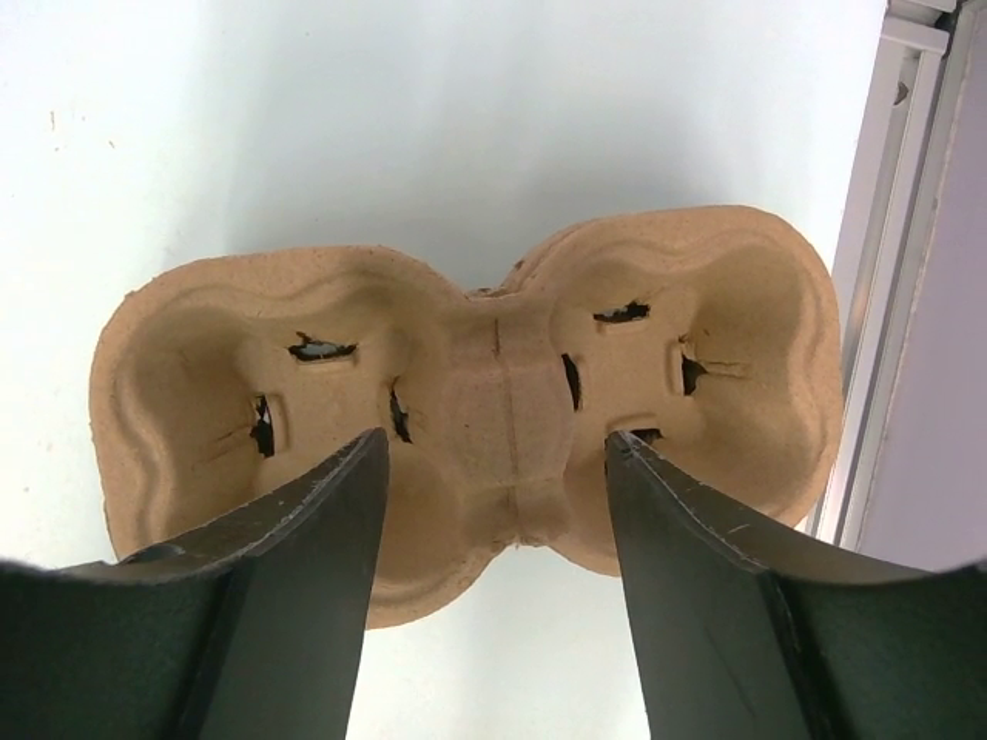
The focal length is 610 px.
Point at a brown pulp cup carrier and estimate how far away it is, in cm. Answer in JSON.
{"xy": [680, 327], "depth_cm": 21.2}
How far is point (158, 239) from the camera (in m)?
0.21
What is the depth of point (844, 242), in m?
0.28
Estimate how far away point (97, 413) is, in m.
0.15
